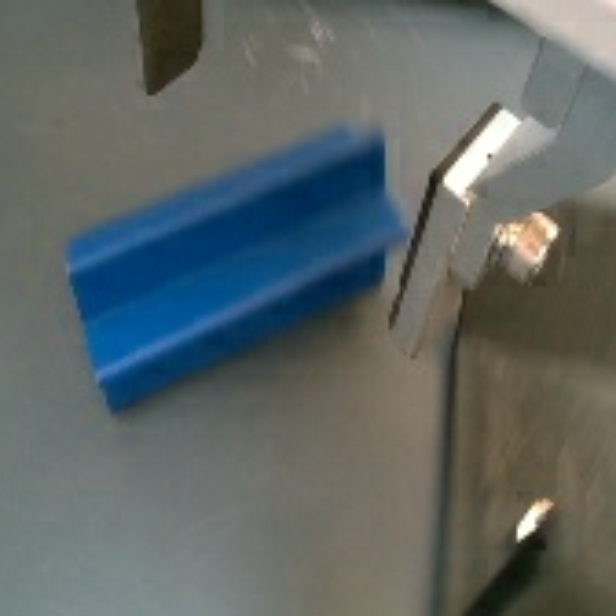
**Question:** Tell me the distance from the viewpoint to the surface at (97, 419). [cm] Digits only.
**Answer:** 17.6

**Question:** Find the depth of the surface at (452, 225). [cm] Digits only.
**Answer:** 11.6

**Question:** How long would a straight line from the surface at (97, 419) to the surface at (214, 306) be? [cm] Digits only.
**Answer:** 4.9

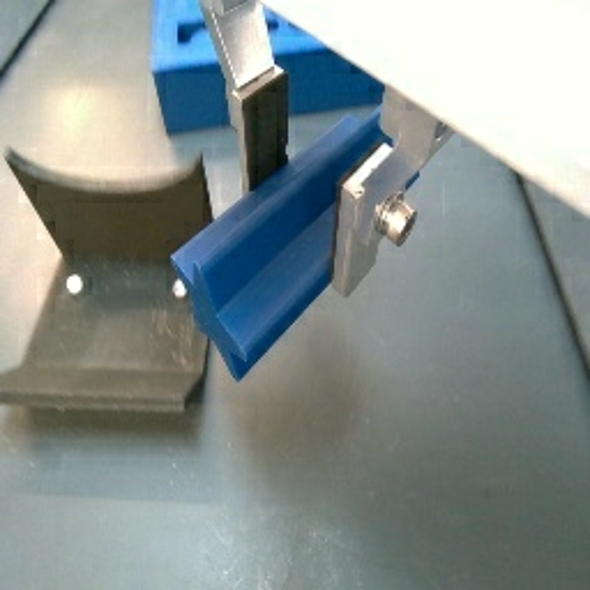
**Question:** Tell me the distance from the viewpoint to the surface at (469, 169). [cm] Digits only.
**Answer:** 32.0

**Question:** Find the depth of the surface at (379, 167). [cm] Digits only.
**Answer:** 10.6

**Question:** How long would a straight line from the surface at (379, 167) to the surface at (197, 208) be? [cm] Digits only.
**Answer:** 15.6

